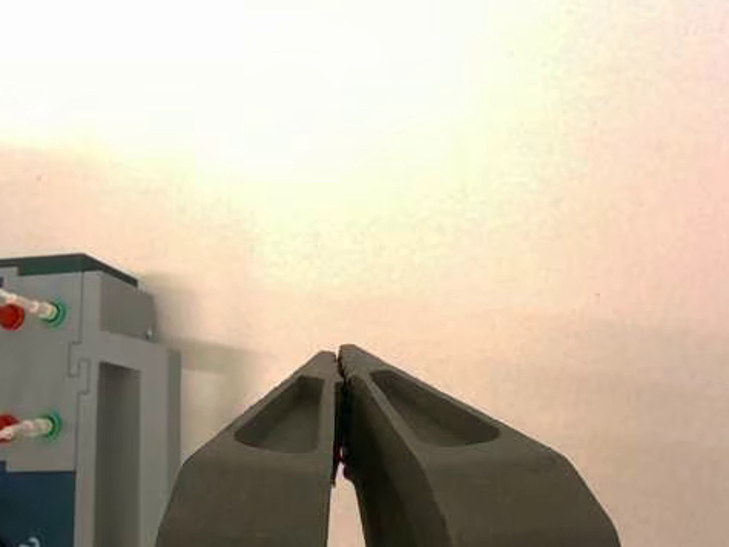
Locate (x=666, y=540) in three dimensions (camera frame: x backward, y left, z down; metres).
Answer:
(-0.363, -0.158, 0.140)

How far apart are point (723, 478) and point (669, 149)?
0.188 metres

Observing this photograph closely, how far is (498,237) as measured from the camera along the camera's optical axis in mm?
401

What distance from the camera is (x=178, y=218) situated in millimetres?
416

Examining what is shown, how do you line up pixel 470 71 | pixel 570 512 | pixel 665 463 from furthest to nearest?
pixel 470 71
pixel 665 463
pixel 570 512

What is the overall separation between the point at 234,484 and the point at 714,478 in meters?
0.364

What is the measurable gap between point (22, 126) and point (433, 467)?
451 millimetres

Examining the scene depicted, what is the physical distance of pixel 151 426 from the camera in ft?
1.147

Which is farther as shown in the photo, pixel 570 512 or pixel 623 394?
pixel 623 394

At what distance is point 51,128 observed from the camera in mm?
435

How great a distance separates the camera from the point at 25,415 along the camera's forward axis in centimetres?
31.0

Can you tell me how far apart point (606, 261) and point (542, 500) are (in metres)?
0.341

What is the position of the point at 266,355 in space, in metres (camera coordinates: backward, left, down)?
(-0.395, 0.060, 0.050)

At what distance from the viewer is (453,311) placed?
39.4 centimetres

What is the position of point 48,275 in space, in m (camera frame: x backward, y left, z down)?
(-0.325, 0.165, 0.001)

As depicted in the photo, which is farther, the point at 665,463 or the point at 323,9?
the point at 323,9

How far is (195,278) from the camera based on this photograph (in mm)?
407

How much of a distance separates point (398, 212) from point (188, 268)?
137 mm

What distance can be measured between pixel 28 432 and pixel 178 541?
26.7cm

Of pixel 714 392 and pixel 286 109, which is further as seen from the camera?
pixel 286 109

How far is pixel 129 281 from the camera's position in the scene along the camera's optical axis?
385mm

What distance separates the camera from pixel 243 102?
0.430 m

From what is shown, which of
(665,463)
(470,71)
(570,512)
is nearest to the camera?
(570,512)
